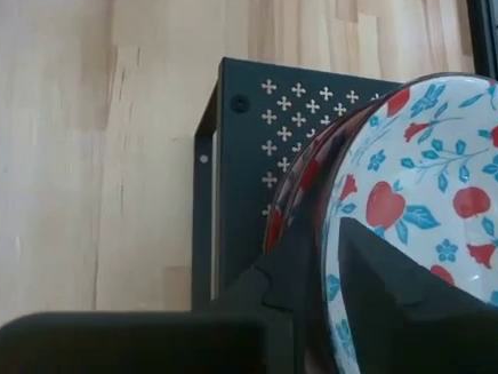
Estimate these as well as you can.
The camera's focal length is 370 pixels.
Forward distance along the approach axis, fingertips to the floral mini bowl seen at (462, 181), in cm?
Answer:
about 4.1 cm
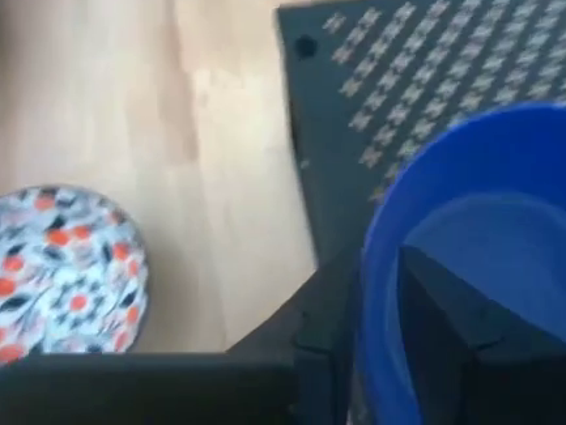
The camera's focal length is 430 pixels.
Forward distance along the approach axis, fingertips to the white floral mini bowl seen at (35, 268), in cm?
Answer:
about 13.1 cm
